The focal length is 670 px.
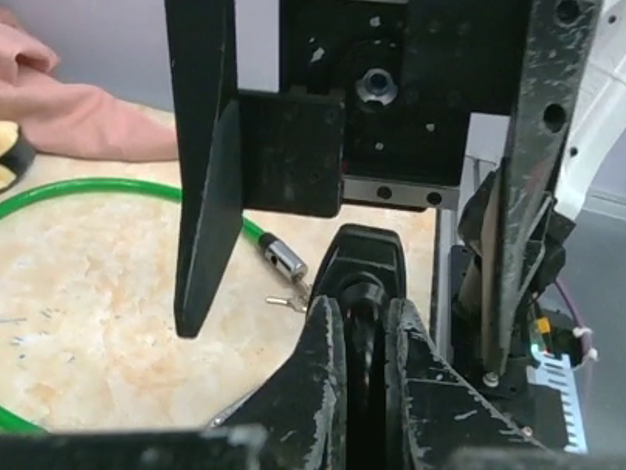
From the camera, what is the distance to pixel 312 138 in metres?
0.250

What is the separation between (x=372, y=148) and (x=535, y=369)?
1.309 feet

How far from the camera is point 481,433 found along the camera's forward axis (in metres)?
0.077

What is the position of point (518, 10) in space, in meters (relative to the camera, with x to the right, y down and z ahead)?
(0.067, -0.074, 0.213)

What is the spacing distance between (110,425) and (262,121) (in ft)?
1.014

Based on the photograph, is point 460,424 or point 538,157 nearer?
point 460,424

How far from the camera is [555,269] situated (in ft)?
1.761

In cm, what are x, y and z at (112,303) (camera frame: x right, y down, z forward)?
(-16.3, 5.6, 56.6)

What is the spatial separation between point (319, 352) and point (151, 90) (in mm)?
847

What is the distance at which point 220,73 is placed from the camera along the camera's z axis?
22.0cm

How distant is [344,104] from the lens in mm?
253

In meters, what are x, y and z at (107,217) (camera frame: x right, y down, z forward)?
(-0.193, -0.016, 0.652)

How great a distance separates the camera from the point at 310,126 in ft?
0.809

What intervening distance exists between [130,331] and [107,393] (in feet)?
0.206

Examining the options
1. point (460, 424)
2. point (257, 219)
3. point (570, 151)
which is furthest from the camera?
point (257, 219)

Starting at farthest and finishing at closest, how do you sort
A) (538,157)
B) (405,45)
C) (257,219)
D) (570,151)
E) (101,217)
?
(257,219) > (101,217) > (570,151) > (405,45) > (538,157)

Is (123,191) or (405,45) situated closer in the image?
(405,45)

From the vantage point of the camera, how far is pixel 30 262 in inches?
23.10

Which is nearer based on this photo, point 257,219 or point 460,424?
point 460,424

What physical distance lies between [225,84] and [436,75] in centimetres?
7.2

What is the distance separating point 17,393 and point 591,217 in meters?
0.660

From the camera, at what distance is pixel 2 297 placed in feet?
1.810

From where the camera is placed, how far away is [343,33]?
9.52 inches
